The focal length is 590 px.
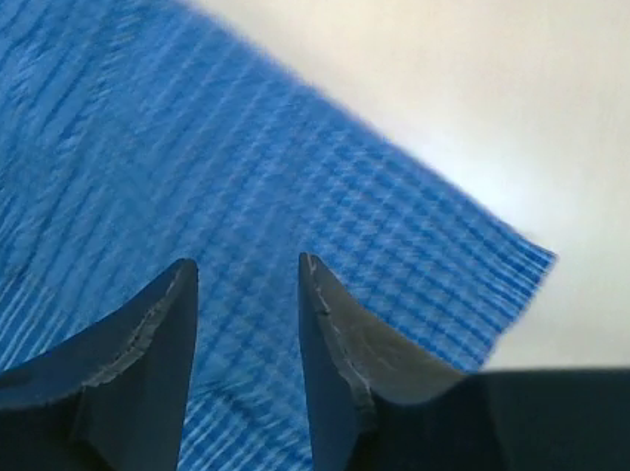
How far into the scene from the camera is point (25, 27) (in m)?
0.226

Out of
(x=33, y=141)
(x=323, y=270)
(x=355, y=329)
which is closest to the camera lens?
(x=355, y=329)

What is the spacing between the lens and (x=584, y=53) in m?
0.260

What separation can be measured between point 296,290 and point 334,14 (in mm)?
121

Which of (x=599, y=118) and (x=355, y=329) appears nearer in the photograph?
(x=355, y=329)

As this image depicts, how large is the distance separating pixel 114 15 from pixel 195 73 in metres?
0.041

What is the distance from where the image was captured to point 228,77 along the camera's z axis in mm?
237

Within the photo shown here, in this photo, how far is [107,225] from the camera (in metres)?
0.229

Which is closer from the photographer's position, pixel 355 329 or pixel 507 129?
pixel 355 329

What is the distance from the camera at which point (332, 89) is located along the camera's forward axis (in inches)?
9.96

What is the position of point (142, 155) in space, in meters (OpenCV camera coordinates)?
(-0.070, -0.032, 0.231)

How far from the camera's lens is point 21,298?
0.229 m

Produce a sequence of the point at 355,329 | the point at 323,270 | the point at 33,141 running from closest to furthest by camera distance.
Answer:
the point at 355,329 < the point at 323,270 < the point at 33,141

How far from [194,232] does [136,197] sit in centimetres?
2.7

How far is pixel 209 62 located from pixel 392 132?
84 millimetres

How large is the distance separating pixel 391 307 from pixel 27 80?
17.5cm

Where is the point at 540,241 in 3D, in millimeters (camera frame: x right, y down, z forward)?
(98, 2, 264)

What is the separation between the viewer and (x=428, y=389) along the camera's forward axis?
0.070 meters

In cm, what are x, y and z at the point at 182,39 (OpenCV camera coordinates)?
(-5.5, -8.1, 23.4)

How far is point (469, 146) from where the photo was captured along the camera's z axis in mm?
259

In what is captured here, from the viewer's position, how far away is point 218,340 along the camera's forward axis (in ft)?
0.773

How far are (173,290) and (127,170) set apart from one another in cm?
13.0

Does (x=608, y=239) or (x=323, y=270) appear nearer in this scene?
(x=323, y=270)
